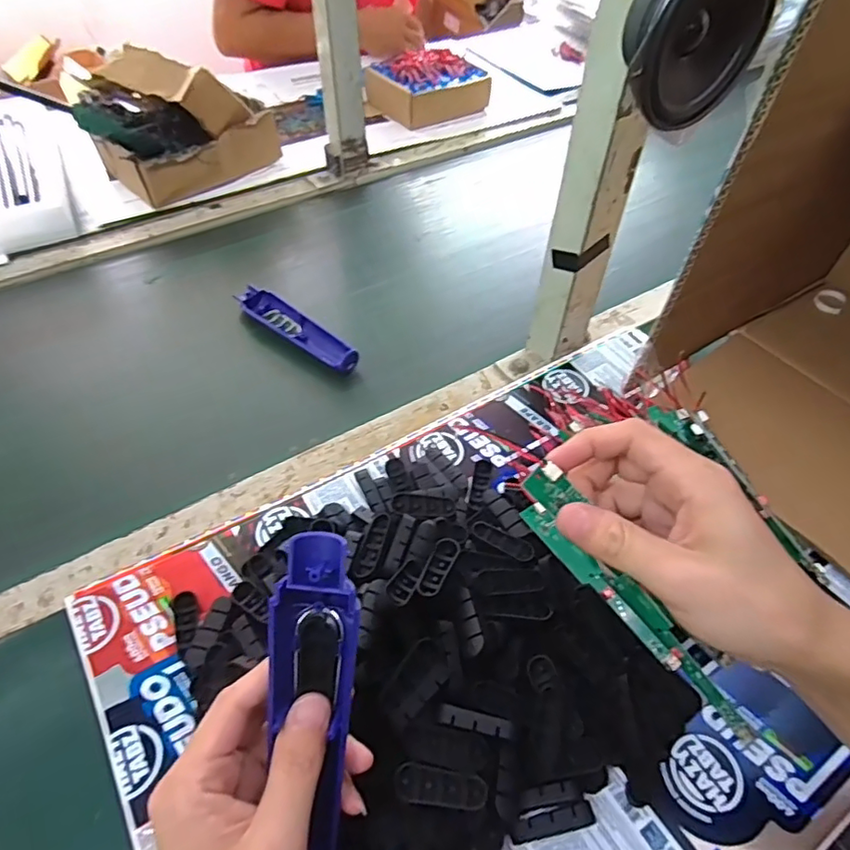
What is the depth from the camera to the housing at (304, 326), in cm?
61.0
